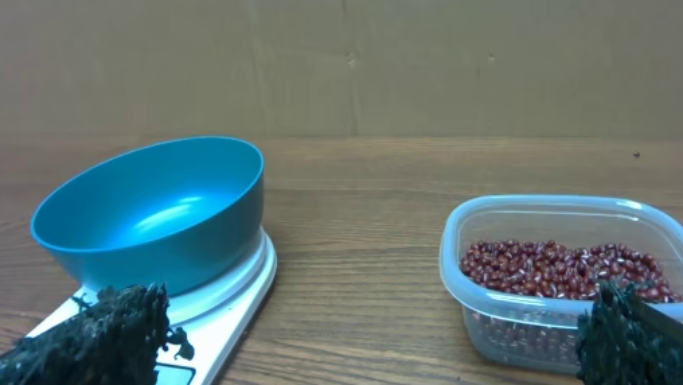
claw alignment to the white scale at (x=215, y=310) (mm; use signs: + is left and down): 122, 168
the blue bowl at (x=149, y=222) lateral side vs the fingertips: left
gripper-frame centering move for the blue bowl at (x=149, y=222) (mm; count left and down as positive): 212, 154
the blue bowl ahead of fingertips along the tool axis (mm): 258
